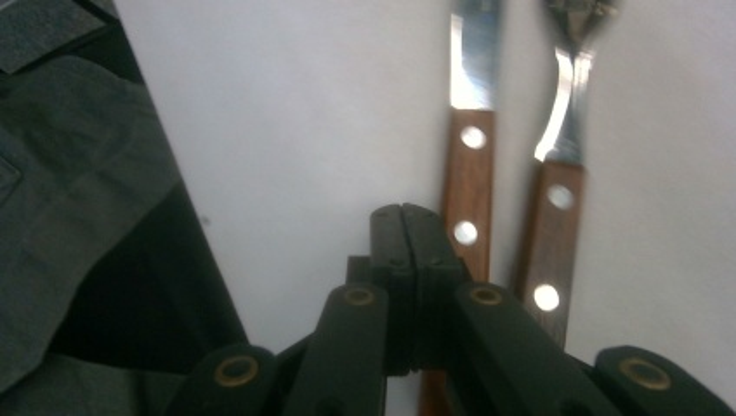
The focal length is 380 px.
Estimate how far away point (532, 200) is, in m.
0.108
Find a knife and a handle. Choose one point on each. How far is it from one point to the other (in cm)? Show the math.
Knife: pixel (474, 19), depth ≈ 12.2 cm
Handle: pixel (542, 283), depth ≈ 10.4 cm
Difference across the image ≈ 8.3 cm
Depth difference = 12.2 − 10.4 = 1.8 cm
Straight-line distance = √(difference across the image² + depth difference²) = √(8.3² + 1.8²) = 8.5 cm
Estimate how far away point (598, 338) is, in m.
0.102
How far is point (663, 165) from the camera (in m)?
0.107
